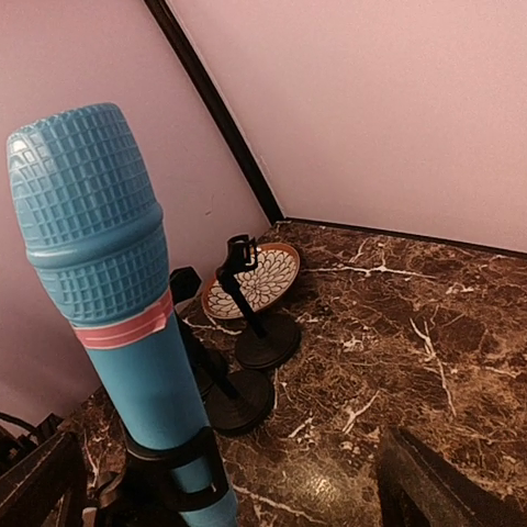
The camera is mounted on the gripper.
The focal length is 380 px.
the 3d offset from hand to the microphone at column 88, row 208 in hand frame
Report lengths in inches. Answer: left: 1.4 inches, then up: 2.4 inches, then forward: 1.0 inches
